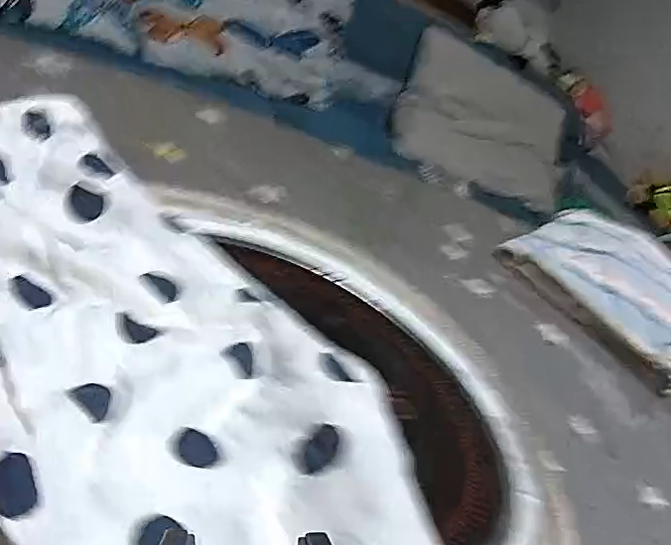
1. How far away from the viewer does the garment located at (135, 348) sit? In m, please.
0.28
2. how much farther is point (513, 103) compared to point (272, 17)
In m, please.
0.39
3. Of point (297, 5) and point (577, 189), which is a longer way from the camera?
point (577, 189)
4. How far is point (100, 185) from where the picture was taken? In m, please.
0.37
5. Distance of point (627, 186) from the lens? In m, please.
2.37
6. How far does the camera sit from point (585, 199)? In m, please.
2.34
